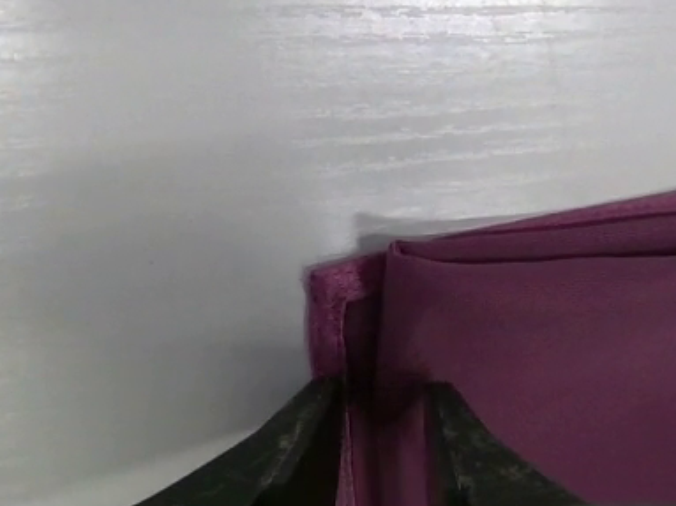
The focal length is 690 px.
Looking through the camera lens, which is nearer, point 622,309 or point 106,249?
point 106,249

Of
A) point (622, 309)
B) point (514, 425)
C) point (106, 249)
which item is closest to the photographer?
point (514, 425)

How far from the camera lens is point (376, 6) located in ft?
0.423

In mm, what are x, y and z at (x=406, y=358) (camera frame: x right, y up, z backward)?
(15, -23, -147)

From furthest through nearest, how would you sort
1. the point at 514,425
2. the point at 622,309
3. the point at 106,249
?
the point at 622,309, the point at 106,249, the point at 514,425

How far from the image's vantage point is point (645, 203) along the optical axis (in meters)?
0.157

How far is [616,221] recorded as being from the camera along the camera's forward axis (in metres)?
0.155

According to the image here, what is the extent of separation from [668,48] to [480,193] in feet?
0.171

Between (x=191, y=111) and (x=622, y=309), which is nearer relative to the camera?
(x=191, y=111)

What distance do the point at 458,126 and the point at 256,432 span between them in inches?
2.82

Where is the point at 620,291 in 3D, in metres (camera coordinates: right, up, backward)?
(0.066, -0.009, -0.156)

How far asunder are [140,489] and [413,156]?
0.270ft

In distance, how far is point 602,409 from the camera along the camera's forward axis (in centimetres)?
17.0

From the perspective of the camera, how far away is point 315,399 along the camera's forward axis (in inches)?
5.40

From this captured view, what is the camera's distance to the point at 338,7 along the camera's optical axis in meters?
0.127

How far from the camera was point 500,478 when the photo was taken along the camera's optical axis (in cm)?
9.7

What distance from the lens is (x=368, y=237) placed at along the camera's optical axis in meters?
0.143

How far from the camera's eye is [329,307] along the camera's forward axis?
0.470 feet

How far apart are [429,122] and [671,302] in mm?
77

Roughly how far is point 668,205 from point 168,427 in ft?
0.407

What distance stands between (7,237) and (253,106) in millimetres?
48

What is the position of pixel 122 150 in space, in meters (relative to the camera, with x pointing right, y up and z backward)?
(-0.037, 0.017, -0.125)

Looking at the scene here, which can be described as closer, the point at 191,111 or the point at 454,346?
the point at 191,111
